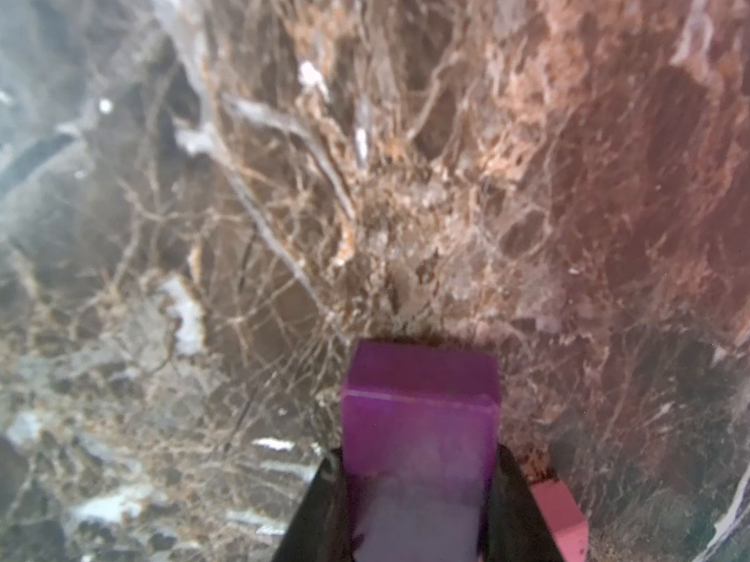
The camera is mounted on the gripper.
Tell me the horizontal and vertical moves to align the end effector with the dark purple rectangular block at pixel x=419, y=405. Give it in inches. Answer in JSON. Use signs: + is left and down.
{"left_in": 0.0, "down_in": -1.1}

